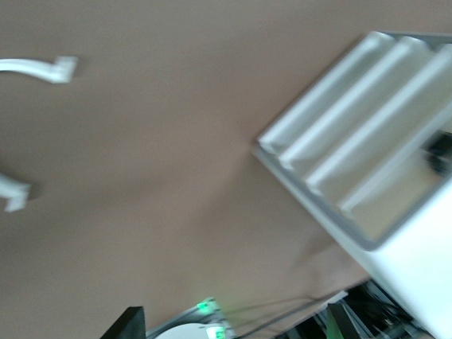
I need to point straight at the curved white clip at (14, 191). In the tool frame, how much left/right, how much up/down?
left 28.5 centimeters, up 4.8 centimeters
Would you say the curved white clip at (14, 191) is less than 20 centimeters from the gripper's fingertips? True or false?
false
